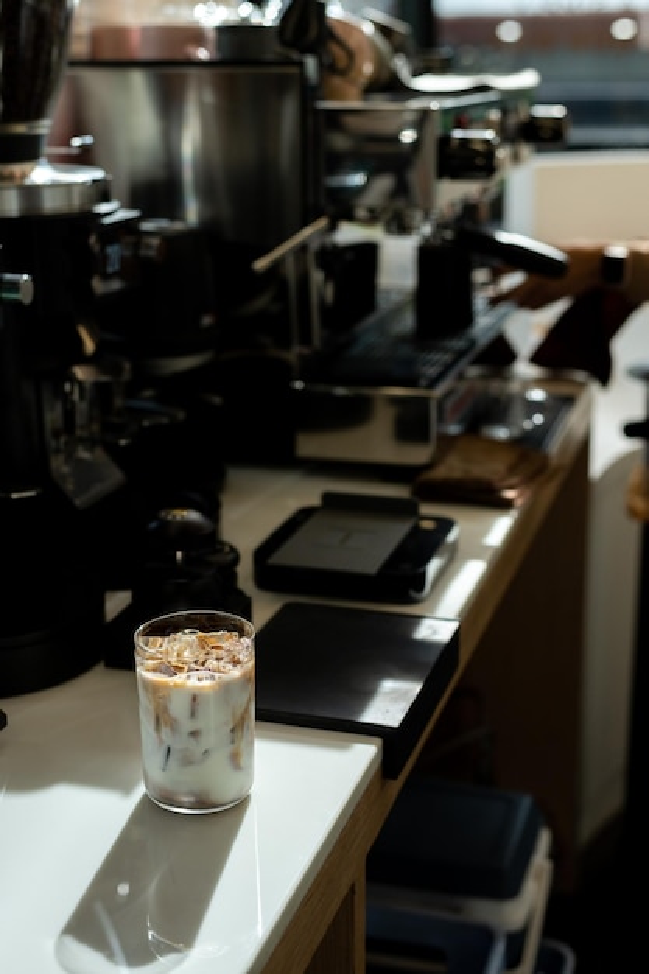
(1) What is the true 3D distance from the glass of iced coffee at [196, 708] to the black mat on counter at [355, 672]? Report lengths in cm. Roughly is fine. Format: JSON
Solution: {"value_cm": 18}
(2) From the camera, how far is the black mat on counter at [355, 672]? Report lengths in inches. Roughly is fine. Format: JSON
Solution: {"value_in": 52}
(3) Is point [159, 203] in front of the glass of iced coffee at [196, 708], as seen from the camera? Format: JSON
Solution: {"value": false}
